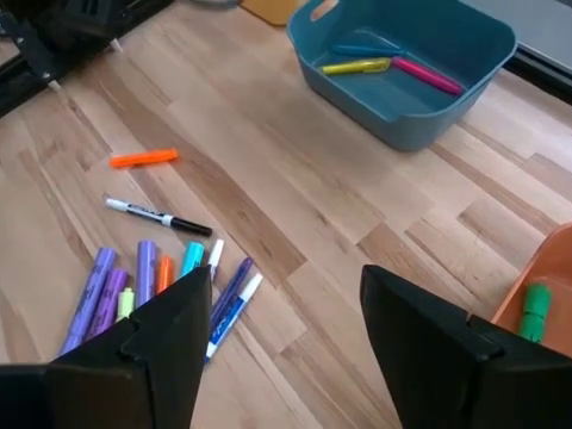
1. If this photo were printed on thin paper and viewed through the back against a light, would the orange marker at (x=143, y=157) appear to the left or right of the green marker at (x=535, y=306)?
Right.
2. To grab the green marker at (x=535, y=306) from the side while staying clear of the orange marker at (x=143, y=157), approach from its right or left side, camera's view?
Right.
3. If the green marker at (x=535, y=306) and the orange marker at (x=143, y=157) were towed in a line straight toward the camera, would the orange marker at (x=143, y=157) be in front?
No.
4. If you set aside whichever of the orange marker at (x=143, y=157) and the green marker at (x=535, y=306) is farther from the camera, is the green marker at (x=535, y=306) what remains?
Yes.
